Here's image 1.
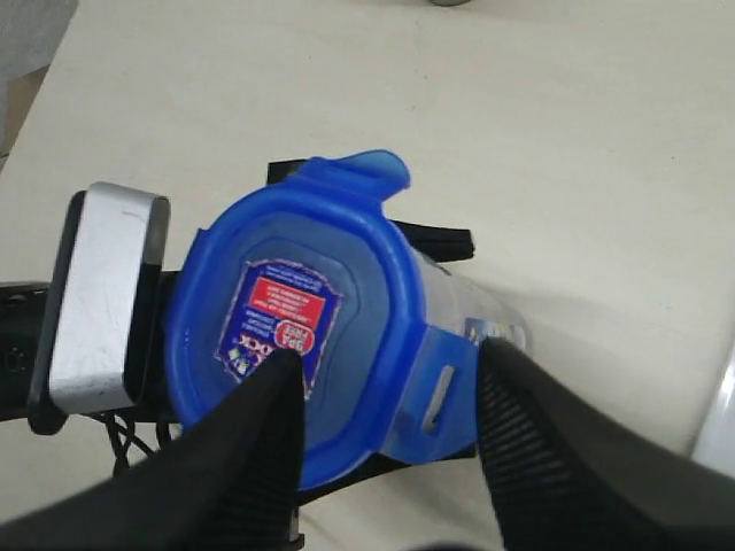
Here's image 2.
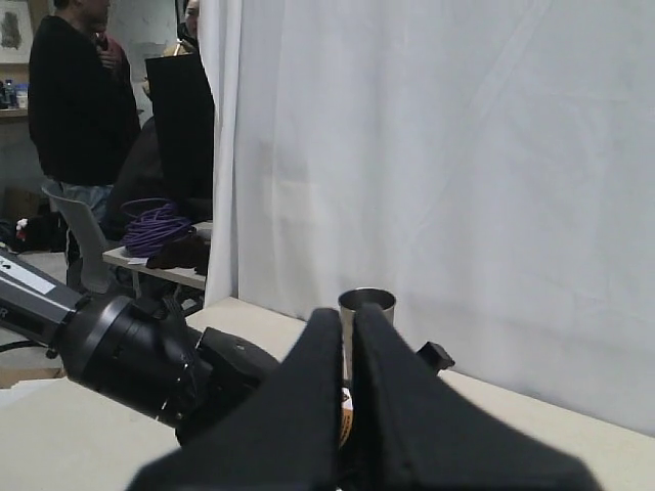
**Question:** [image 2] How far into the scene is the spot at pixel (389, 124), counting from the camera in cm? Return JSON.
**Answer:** {"result_cm": 79.4}

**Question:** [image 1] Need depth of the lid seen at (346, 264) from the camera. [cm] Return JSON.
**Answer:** {"result_cm": 14.5}

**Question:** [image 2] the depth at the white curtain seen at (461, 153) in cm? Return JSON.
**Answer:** {"result_cm": 74.2}

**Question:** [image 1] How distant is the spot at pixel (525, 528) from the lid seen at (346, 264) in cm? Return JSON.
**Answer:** {"result_cm": 7.6}

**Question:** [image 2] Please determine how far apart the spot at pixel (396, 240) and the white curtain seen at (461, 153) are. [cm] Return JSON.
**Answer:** {"result_cm": 18.0}

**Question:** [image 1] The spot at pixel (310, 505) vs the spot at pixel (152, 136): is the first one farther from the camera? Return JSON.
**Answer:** {"result": false}

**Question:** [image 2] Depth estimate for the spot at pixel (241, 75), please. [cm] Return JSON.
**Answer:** {"result_cm": 93.9}

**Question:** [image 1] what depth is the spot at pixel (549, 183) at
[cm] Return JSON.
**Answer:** {"result_cm": 32.8}

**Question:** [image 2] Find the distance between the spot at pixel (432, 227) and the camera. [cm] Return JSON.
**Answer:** {"result_cm": 79.4}

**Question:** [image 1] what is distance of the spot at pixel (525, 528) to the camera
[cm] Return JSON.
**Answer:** {"result_cm": 8.6}

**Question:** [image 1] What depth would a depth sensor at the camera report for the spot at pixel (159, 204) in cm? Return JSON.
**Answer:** {"result_cm": 19.5}

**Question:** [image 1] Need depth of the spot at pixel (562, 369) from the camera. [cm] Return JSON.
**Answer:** {"result_cm": 29.9}

